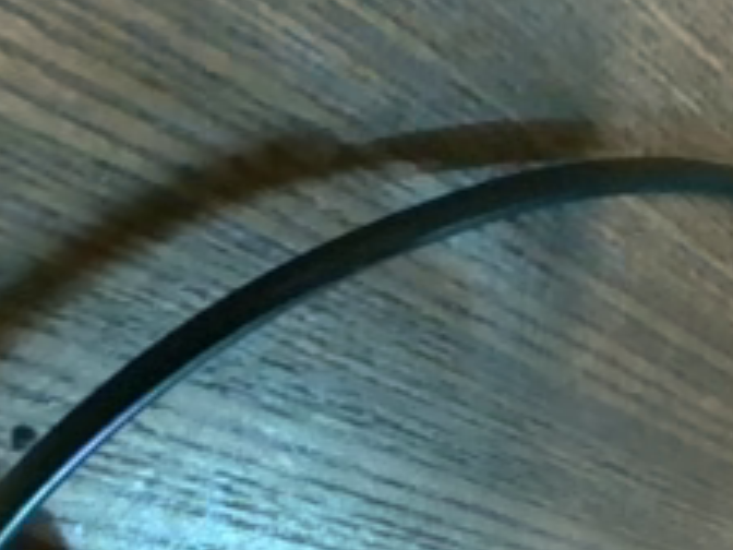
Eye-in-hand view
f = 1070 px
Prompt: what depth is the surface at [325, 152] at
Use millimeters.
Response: Roughly 87 millimeters from the viewpoint.

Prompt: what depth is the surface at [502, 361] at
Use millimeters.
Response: Roughly 107 millimeters from the viewpoint.

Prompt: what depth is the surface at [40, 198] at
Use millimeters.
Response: Roughly 80 millimeters from the viewpoint.

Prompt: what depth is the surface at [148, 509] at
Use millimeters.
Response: Roughly 98 millimeters from the viewpoint.

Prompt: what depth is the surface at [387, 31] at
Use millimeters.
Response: Roughly 84 millimeters from the viewpoint.

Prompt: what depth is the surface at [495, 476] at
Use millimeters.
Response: Roughly 115 millimeters from the viewpoint.

